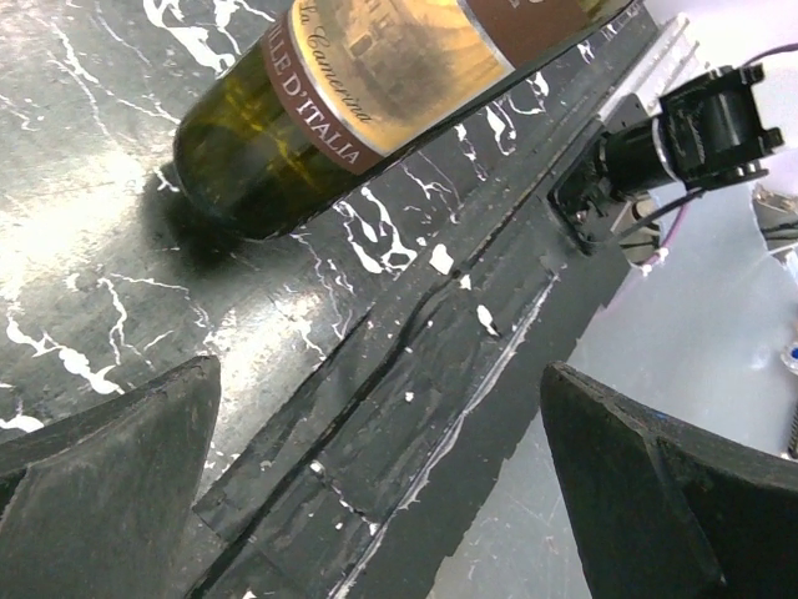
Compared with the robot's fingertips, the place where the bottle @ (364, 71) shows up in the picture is higher.
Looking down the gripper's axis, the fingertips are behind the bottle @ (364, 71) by 10 cm.
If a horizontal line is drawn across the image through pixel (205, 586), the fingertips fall above it.
